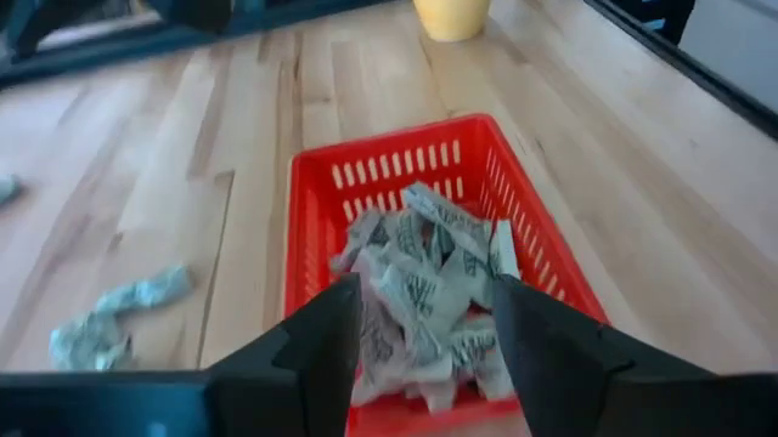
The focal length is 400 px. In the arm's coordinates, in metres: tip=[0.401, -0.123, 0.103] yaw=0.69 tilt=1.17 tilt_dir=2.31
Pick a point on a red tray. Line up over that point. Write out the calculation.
Red tray: pixel (319, 208)
Going straight down, the gripper lands at: (439, 395)
Gap right in the image ≈ -0.059 m
Gap up in the image ≈ 0.103 m
Image right, in the arm's axes = (cos(yaw), sin(yaw)) = (cos(0.69), sin(0.69)) = (0.771, 0.637)
Image up, in the arm's axes = (-sin(yaw), cos(yaw)) = (-0.637, 0.771)
Move = gap right × image right + gap up × image up = -0.059 × (0.771, 0.637) + 0.103 × (-0.637, 0.771) = (-0.111, 0.042) m
Goal = tip + move = (0.401, -0.123) + (-0.111, 0.042) = (0.290, -0.081) m
Length of the move = √((-0.111)² + 0.042²) = 0.119 m
Lined up before the move (within 0.02 m)? 0.119 ≥ 0.02, so no
